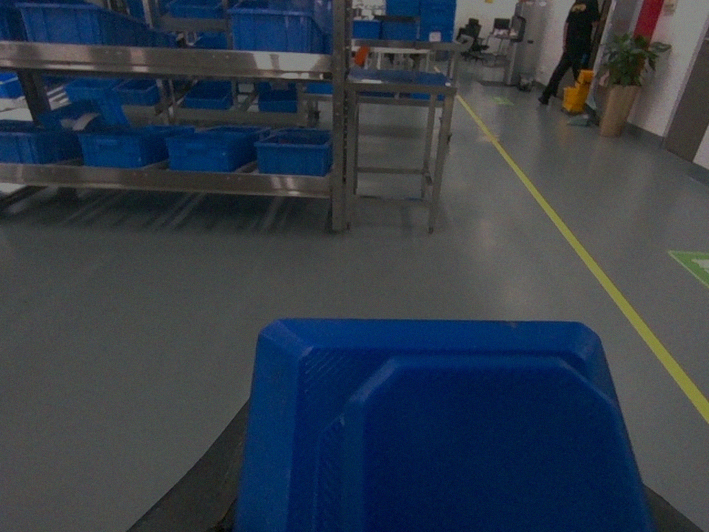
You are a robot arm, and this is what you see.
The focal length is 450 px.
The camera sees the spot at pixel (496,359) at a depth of 0.06m.
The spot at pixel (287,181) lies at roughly 2.21m from the camera.
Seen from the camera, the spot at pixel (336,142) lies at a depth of 2.23m.
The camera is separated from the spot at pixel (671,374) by 1.58m.
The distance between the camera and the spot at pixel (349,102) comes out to 2.17m.
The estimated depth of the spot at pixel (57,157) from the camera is 2.29m.
